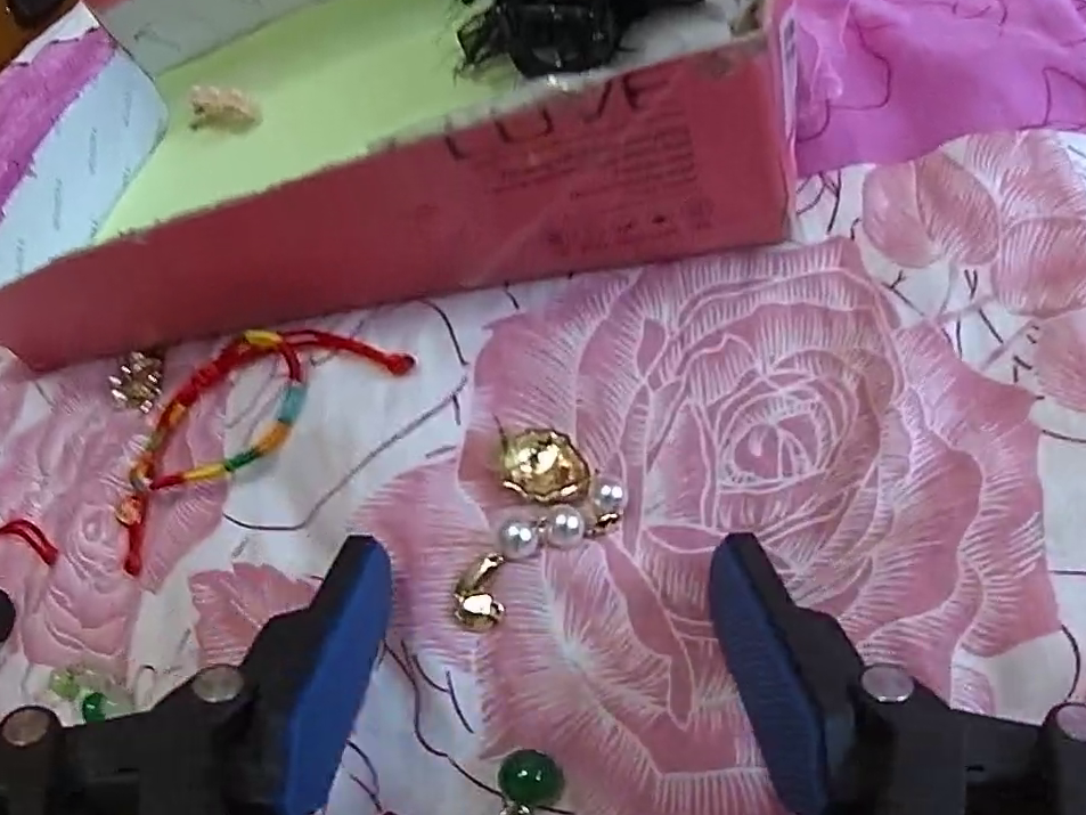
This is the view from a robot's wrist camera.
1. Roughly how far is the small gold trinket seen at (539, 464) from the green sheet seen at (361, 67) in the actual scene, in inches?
7.6 inches.
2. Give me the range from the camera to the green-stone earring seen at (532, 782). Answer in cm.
9.9 centimetres.
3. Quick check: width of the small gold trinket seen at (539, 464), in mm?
18 millimetres.
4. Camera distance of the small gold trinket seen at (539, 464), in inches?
5.3 inches.
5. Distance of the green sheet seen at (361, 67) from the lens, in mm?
249 millimetres.
